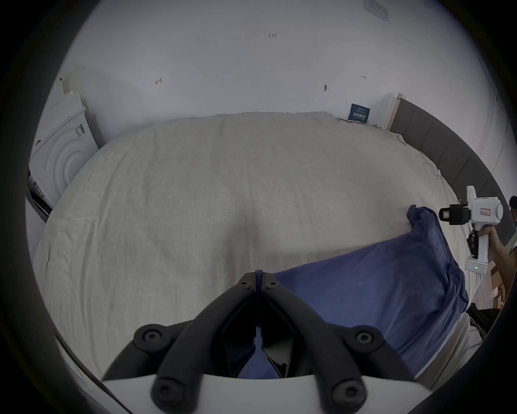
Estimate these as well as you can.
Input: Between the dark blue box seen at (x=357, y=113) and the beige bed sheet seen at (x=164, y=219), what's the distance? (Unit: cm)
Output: Going straight from the dark blue box seen at (x=357, y=113) to the beige bed sheet seen at (x=164, y=219) covers 123.1 centimetres.
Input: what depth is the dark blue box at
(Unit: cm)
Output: From the lens, the dark blue box is about 78.9 centimetres away.
